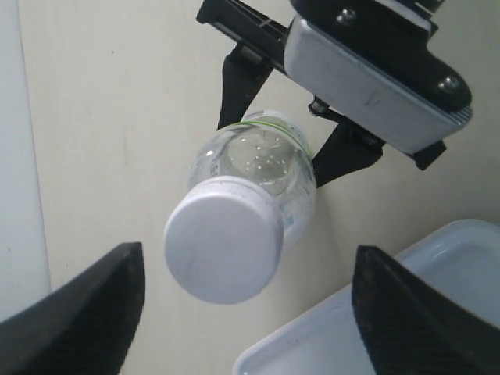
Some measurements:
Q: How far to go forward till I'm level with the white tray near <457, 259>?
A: 5.7 in.
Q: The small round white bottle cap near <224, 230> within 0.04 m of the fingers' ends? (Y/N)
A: Y.
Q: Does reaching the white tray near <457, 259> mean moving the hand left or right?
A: Right.
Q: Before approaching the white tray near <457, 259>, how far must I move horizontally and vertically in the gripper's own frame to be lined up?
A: 6.0 in to the right, 3.6 in down.
